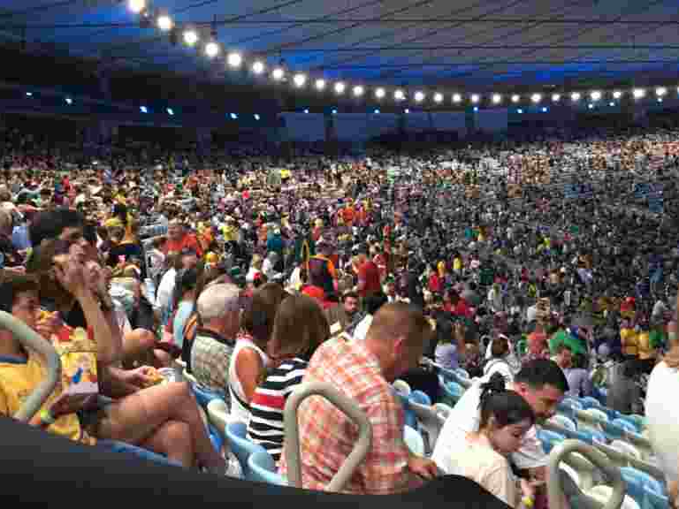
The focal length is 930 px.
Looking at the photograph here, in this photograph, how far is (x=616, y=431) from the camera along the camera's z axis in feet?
18.5

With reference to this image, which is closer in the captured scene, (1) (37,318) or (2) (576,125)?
(1) (37,318)

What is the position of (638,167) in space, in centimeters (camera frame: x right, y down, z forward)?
(1204, -351, 3688)

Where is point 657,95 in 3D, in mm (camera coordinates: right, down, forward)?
(17056, -8522, 49143)

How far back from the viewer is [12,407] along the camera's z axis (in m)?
2.60

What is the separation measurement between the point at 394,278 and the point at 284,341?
33.2ft

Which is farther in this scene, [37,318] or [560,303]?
[560,303]

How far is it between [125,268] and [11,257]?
3.64 ft

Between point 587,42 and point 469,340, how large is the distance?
27.7 meters

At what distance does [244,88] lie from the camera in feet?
155

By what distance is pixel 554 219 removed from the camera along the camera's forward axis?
89.5ft

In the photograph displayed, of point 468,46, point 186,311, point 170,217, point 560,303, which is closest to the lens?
point 186,311

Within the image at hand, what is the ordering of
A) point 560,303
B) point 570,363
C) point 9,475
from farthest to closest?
point 560,303
point 570,363
point 9,475

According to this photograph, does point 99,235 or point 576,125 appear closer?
point 99,235

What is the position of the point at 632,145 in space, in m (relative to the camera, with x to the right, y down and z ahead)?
(13.77, -5.13, 43.06)

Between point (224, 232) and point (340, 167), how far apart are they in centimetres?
2429

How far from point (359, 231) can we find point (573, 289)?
14.7 ft

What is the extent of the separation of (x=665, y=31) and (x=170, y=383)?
3491 cm

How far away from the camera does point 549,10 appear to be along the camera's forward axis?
93.7 ft

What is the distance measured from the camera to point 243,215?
1772 cm

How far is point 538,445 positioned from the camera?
371 centimetres

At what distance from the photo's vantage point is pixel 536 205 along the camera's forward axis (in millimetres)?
29610

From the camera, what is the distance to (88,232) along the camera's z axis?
5.08m
